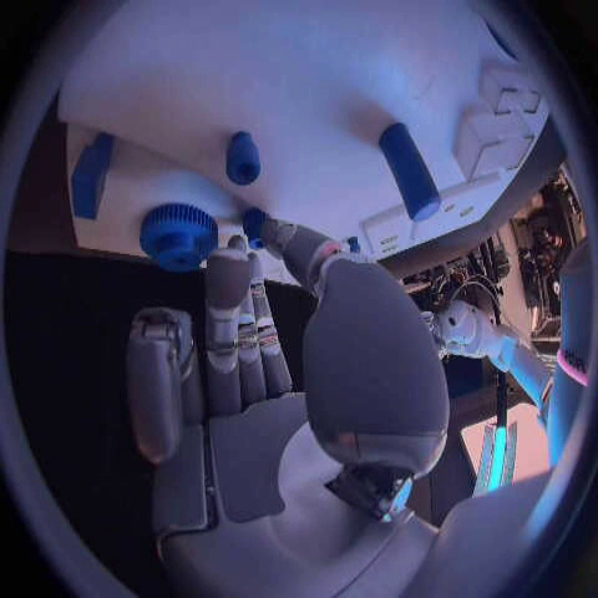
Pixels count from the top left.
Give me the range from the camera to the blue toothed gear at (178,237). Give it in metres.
0.095m
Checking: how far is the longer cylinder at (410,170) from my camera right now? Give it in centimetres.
5.4cm
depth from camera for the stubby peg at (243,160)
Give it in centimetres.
5.0cm
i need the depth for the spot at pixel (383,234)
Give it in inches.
6.9in
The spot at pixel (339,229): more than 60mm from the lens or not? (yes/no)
Yes
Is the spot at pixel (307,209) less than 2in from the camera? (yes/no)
No
